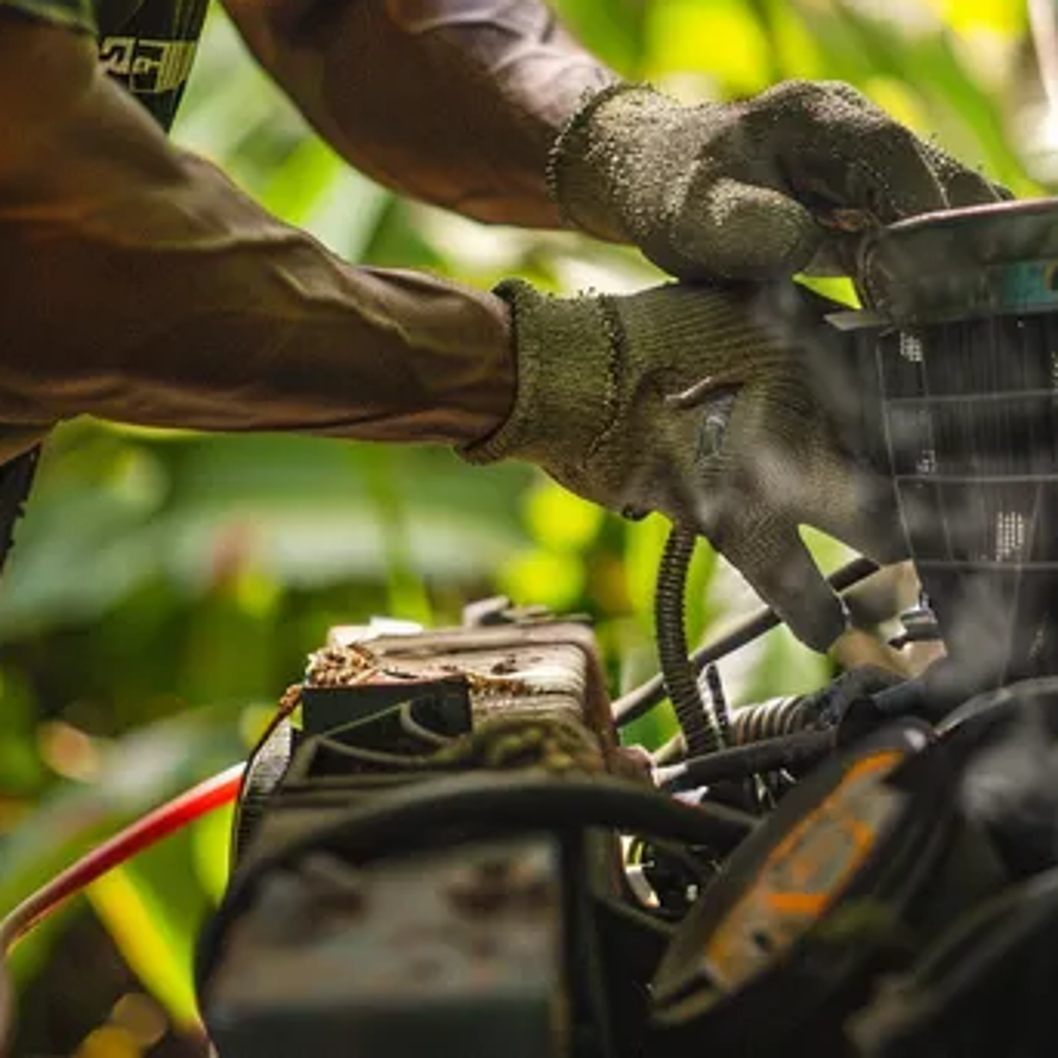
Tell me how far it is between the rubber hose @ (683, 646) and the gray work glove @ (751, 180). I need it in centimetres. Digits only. 24
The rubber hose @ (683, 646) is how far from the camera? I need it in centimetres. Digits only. 157
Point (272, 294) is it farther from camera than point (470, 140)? No
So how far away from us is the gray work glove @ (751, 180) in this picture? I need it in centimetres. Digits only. 168
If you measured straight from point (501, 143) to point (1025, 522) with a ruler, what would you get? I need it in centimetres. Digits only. 59
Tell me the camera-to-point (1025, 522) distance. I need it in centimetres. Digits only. 142
